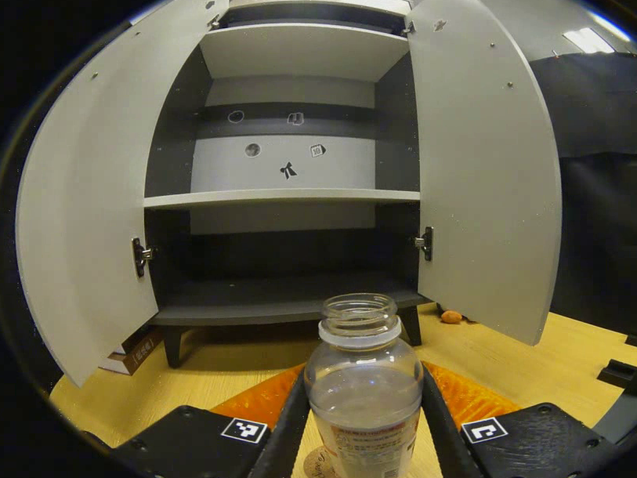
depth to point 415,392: 9.0 centimetres
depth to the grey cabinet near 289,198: 34.0 centimetres
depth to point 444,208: 32.4 centimetres
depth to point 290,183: 60.2 centimetres
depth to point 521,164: 18.4 centimetres
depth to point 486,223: 24.2 centimetres
